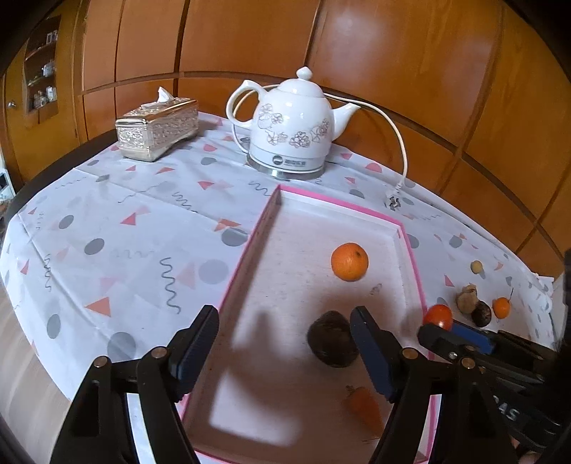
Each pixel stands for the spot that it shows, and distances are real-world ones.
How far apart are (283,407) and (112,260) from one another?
0.229 metres

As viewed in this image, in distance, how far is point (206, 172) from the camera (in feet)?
1.114

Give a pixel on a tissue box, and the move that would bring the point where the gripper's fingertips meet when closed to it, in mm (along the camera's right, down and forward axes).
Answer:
(157, 130), offset (-242, -261, 195)

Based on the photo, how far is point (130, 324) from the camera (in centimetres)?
15.2

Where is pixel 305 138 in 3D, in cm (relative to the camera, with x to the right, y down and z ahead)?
(3.5, -17.5, 31.7)

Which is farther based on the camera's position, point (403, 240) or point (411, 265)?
point (403, 240)

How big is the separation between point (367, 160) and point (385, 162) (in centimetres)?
5.2

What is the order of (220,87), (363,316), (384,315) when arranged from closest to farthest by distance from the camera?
(363,316) → (384,315) → (220,87)

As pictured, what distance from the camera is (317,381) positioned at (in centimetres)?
15.2

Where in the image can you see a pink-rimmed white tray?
[271, 211]

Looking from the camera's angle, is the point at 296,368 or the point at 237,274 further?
the point at 237,274

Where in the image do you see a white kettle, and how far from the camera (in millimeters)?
[291, 129], 306 millimeters

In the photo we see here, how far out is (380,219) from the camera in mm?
291

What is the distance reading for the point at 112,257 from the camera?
19.6 centimetres

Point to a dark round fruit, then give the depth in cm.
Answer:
(333, 343), 14.9 cm

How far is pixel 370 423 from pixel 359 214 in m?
0.257

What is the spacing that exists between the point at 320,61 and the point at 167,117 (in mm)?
340

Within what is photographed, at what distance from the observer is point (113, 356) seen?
12.6 cm

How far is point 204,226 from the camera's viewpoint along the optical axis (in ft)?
0.833

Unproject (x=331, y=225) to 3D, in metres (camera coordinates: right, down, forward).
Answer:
(0.064, -0.032, 0.292)

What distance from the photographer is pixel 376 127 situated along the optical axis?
15.60 inches
